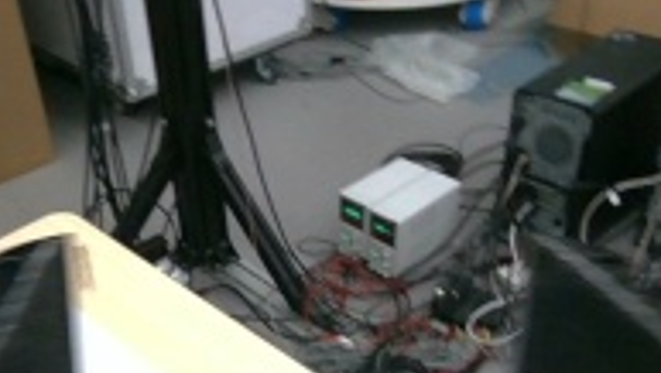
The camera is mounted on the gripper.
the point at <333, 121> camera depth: 223 centimetres.
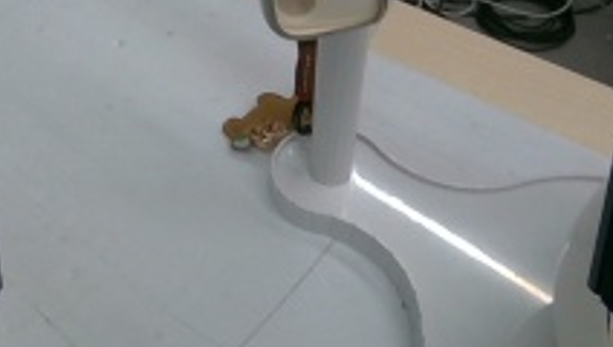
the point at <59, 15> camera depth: 40 centimetres.
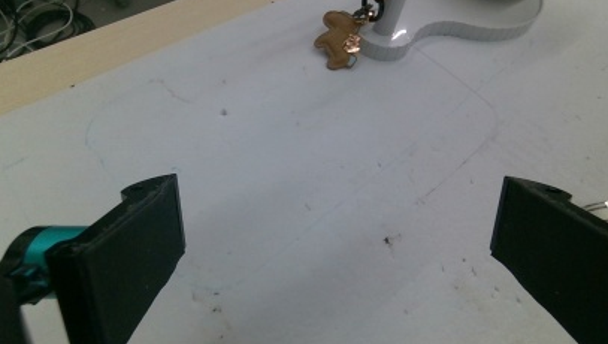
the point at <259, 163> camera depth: 24 centimetres.
